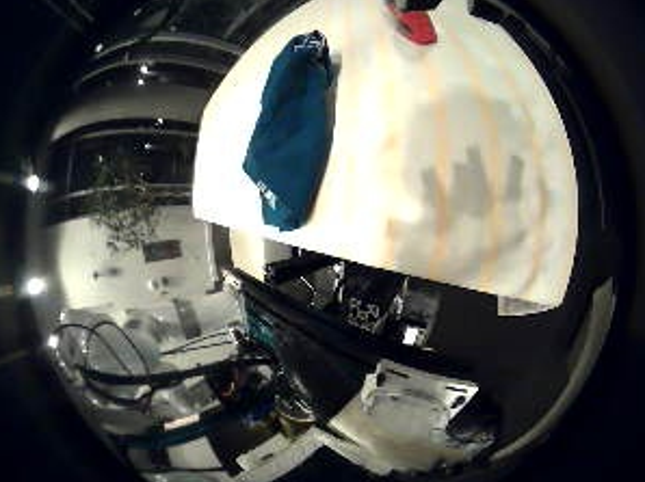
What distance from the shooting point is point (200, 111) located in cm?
162.1

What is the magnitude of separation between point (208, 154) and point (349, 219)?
93.2cm

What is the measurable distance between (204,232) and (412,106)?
3.660 meters

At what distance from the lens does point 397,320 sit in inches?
20.61

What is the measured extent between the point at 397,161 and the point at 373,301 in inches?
7.92

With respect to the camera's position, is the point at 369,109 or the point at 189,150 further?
the point at 189,150

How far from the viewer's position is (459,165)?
140 millimetres

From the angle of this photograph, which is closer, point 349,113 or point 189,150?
point 349,113

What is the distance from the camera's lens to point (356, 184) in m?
0.229

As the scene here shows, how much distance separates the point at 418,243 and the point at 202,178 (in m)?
1.125

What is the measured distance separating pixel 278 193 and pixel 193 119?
9.487 ft

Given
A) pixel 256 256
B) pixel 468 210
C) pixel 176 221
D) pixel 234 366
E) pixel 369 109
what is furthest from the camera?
pixel 176 221

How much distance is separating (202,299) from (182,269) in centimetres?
326.6

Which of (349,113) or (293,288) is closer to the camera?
(349,113)

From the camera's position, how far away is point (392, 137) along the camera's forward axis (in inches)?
7.28

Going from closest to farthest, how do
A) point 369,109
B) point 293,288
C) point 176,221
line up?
point 369,109 < point 293,288 < point 176,221

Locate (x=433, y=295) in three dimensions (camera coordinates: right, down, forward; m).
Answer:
(0.357, 0.175, 0.447)

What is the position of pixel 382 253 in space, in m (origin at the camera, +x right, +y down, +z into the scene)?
(0.082, 0.018, 0.217)

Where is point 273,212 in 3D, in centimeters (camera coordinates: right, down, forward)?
(-10.4, -6.0, 34.0)

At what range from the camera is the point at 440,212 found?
0.164 m

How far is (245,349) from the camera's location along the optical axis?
39.6cm

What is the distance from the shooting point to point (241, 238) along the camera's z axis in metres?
1.197

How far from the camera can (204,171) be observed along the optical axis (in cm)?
77.5
